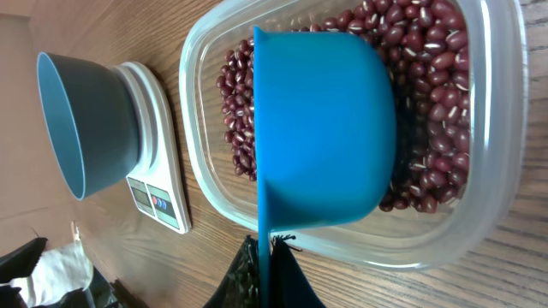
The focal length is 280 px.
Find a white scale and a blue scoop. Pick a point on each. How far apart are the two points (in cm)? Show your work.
White scale: pixel (155, 183), depth ≈ 36.2 cm
Blue scoop: pixel (326, 112), depth ≈ 9.3 cm
Difference in the image plane ≈ 17.8 cm
Depth difference = 36.2 − 9.3 = 26.9 cm
Total distance = √(difference in the image plane² + depth difference²) = √(17.8² + 26.9²) = 32.3 cm
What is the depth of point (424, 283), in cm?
16.5
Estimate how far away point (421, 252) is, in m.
0.09
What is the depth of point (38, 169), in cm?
92.6
